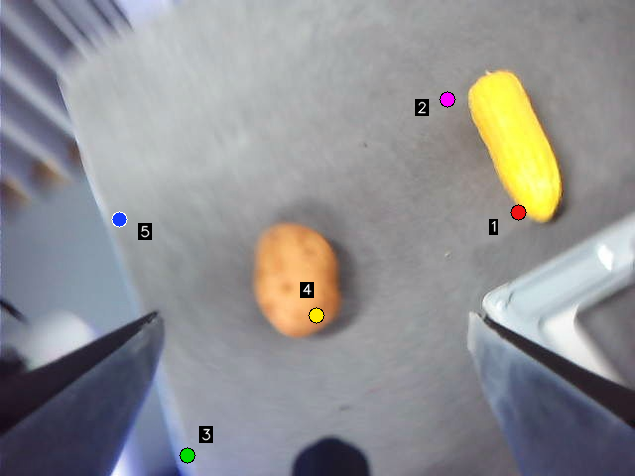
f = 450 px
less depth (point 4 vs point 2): Point 4.
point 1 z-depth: 35.2 centimeters.
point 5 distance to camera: 42.8 centimeters.
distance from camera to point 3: 33.1 centimeters.
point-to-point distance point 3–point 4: 14.3 centimeters.
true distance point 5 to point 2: 32.6 centimeters.
